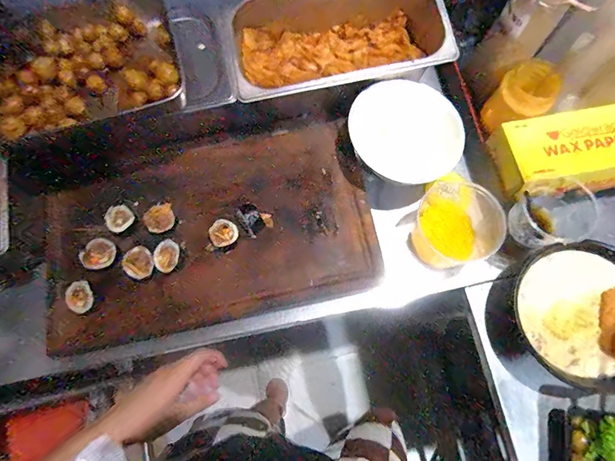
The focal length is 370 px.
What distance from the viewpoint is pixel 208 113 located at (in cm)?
56.8

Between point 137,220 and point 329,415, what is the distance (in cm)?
99.2

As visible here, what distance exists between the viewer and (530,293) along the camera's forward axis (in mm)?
524

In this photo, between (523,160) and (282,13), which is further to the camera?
(282,13)

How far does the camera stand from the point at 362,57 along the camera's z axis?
0.63 m

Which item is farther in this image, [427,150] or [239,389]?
[239,389]

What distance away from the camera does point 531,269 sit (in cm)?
52.9

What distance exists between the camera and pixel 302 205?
0.59 meters

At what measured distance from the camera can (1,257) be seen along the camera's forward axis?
549 millimetres

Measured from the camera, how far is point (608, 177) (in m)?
0.54

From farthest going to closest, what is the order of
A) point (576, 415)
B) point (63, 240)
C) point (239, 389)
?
1. point (239, 389)
2. point (63, 240)
3. point (576, 415)

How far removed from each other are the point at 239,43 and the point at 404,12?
28.6cm

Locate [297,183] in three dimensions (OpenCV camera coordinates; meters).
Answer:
(-0.017, -0.075, 0.596)

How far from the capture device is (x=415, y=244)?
0.59 m

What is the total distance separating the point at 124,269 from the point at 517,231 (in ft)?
1.87

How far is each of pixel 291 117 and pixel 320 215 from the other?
0.17m

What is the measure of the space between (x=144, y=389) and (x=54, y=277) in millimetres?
311

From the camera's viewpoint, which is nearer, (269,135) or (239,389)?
(269,135)

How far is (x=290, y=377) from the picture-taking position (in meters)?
1.24

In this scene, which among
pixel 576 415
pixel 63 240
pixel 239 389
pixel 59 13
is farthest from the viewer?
pixel 239 389

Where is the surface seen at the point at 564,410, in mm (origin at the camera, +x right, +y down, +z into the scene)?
(359, 251, 520)

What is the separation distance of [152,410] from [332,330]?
3.035 feet

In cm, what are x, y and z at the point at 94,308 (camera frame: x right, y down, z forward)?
(-31.0, 11.3, 54.1)
